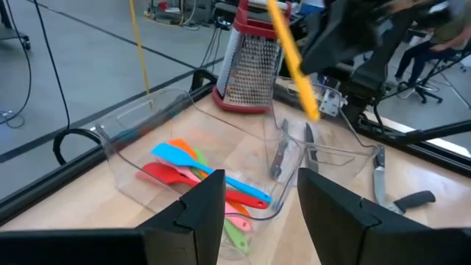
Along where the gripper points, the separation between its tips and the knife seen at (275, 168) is 30.5 centimeters.
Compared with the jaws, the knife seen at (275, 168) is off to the right.
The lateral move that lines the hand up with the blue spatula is 12.8 centimeters left.
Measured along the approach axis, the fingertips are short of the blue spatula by 26.6 centimeters.
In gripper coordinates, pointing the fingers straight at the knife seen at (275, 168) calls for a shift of 6.0 centimeters right and 15.7 centimeters down.
